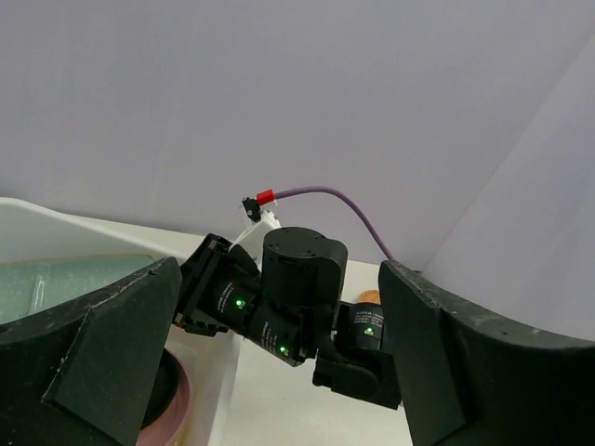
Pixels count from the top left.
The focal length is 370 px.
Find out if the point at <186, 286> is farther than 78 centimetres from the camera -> no
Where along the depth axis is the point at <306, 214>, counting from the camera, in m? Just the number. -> 0.885
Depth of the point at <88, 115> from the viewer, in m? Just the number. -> 0.629
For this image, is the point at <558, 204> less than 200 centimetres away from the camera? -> yes
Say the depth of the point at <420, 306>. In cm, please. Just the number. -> 10.1
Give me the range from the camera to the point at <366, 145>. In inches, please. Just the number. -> 32.2
